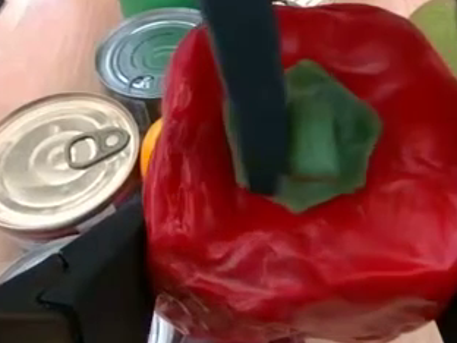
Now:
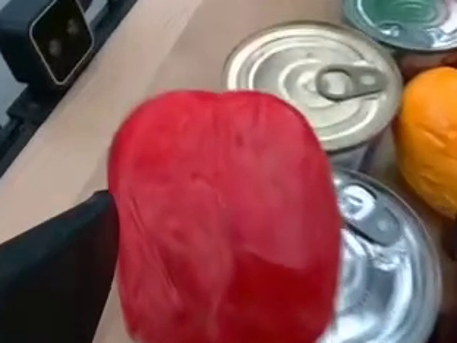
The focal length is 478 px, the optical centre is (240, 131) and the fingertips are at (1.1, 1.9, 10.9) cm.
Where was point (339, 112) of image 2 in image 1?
[87, 179]
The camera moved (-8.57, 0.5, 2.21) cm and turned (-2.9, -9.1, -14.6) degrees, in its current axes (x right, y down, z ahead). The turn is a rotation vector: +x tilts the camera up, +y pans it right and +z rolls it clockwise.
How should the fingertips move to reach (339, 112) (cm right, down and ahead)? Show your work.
In image 1: (87, 179)
Lens distortion: small
Corrected for the turn = (87, 179) rotated by (2.9, 9.1, 14.6) degrees = (163, 124)
Disparity in x = 163 - 339 = -176 px
Pixels from centre = 163 - 240 = -77 px
Depth = (focal length * move right - pixels from centre * move ahead) / disparity = (478 * (-8.57) - (-77) * 2.21) / (-176) = (-4096.46 - (-170.17)) / (-176) = -3926.29 / (-176) = 22.3 cm
Right of the camera = (x - centre x) * depth / focal length = (339 - 240) * 22.3 / 478 = 4.6 cm
Down from the camera = (y - centre y) * depth / focal length = (112 - 131) * 22.3 / 478 = -0.9 cm
Offset = (right, down, depth) - fingertips = (4.6, -0.9, 22.3) - (1.1, 1.9, 10.9) = (3.5, -2.8, 11.4) cm
Between the fingers? no
